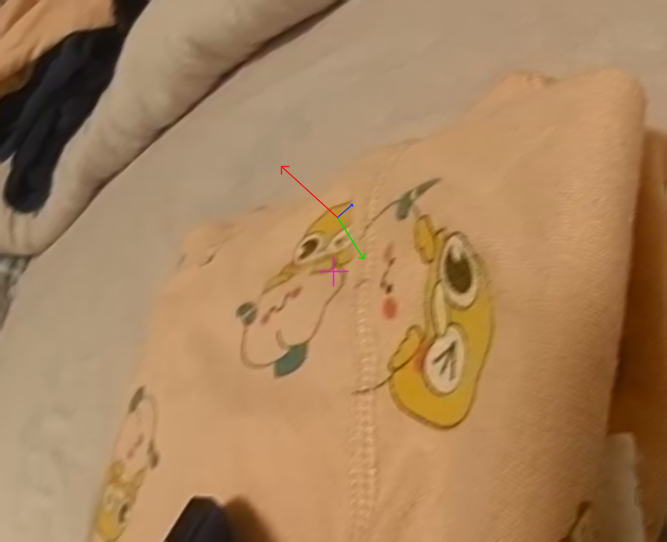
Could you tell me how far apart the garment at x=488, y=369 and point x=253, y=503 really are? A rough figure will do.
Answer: 0.06 m
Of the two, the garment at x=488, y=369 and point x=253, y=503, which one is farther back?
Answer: point x=253, y=503
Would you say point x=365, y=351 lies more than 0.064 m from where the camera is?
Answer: yep
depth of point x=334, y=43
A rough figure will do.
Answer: 0.31 m
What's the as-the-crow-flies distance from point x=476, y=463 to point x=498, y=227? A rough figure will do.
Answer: 0.04 m
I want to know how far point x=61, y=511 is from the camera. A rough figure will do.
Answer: 0.28 m
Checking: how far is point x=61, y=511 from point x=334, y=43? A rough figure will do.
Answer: 0.30 m
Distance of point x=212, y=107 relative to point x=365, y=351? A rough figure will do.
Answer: 0.36 m
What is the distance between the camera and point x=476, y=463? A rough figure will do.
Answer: 0.08 m
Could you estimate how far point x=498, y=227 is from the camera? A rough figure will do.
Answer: 0.09 m
